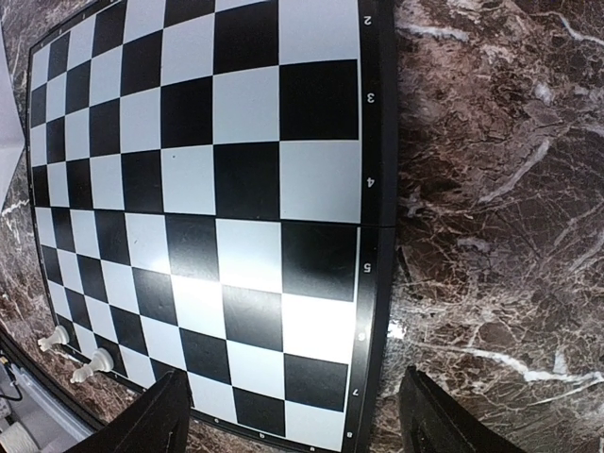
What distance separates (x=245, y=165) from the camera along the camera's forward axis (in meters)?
0.133

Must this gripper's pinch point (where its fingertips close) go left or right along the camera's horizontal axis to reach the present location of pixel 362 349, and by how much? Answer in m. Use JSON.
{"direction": "right", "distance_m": 0.030}

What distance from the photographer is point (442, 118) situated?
11.7 cm

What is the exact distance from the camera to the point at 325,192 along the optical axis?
12.4 centimetres

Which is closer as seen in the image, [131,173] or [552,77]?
[552,77]

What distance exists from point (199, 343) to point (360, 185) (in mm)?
119

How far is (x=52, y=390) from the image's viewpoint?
0.325 m

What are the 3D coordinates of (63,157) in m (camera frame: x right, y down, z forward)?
(-0.157, -0.048, 0.179)

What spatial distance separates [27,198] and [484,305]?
0.367m

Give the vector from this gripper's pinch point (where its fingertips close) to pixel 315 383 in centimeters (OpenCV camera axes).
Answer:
(1.0, 2.4, 5.1)

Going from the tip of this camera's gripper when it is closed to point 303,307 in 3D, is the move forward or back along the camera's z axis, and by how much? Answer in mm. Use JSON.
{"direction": "forward", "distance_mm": 44}

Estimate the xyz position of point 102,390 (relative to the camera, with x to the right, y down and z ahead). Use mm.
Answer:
(-191, 163, 257)

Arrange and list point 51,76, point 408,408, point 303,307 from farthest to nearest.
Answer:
point 51,76 > point 303,307 > point 408,408

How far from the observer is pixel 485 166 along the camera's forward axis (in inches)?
4.50

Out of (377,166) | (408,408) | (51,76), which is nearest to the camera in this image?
(408,408)

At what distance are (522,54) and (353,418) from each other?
0.185 metres

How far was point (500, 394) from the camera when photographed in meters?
0.128

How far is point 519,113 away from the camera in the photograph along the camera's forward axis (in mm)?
104

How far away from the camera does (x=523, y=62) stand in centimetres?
9.8

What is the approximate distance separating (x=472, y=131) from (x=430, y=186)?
1.15 inches

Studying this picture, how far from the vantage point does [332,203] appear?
0.406 feet

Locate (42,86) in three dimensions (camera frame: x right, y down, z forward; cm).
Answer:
(-19.1, -10.7, 17.9)

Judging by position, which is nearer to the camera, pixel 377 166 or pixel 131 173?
pixel 377 166

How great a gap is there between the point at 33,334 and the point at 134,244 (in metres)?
0.305

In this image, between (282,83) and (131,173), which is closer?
(282,83)

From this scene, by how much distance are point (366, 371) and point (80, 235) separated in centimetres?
19.3

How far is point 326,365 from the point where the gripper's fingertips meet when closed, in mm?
50
